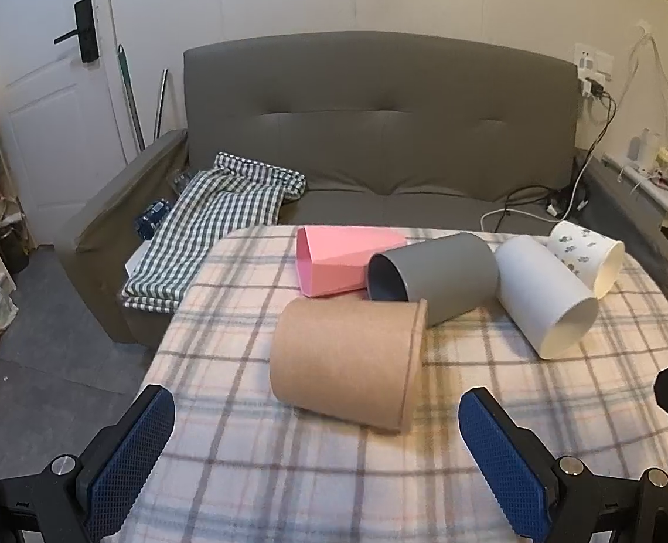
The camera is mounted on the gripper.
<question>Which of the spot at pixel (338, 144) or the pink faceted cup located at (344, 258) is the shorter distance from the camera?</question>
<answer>the pink faceted cup located at (344, 258)</answer>
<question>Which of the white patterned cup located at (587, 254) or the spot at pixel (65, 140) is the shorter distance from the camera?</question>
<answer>the white patterned cup located at (587, 254)</answer>
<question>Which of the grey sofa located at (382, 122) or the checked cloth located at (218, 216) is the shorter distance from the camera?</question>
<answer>the checked cloth</answer>
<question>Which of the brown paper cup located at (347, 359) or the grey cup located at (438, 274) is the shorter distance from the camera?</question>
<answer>the brown paper cup</answer>
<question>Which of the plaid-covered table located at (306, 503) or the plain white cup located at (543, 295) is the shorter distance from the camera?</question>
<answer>the plaid-covered table</answer>
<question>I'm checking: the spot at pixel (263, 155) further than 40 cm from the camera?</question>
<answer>yes</answer>
